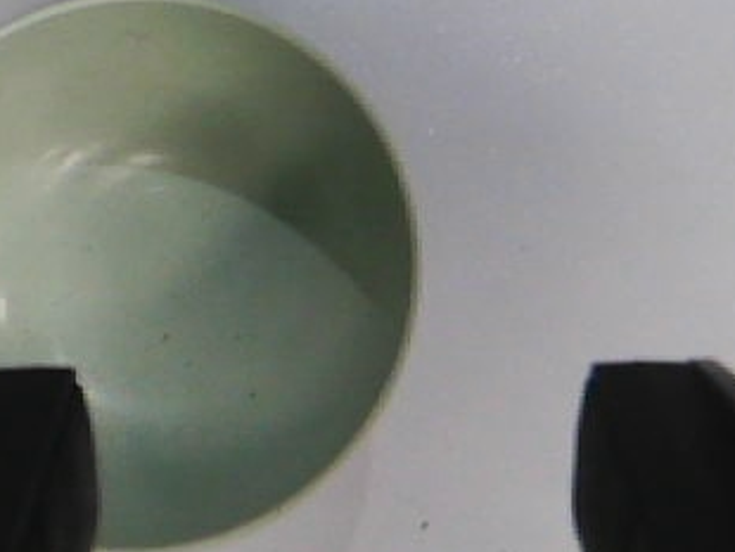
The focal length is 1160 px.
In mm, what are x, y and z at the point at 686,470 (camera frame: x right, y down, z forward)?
(26, 16, 102)

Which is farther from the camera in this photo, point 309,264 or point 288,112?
point 309,264

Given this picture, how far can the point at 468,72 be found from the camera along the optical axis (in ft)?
1.094

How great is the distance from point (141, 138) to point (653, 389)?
22.2 centimetres

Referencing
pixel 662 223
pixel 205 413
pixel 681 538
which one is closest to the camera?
pixel 681 538

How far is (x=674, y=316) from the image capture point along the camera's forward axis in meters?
0.327

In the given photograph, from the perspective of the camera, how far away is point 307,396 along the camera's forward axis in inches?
11.64

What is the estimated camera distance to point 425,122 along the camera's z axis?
331 millimetres

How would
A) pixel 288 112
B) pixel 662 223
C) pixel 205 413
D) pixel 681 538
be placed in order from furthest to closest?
1. pixel 662 223
2. pixel 205 413
3. pixel 288 112
4. pixel 681 538

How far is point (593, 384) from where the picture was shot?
0.379 ft

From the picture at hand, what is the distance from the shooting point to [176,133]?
1.012ft

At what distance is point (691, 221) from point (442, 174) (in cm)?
7.0

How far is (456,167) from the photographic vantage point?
33.0 cm

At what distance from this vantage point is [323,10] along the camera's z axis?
33.5cm

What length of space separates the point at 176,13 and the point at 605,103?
13.1 cm

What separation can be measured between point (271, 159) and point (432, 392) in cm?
7.7

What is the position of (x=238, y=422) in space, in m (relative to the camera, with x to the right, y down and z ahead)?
(-0.033, 0.037, 0.305)

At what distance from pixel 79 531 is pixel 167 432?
0.200 metres

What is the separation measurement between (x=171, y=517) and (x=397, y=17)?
153 mm

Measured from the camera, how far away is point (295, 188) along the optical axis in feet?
1.002

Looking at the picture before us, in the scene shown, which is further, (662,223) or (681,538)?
(662,223)

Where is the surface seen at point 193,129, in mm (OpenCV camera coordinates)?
(-46, -39, 307)
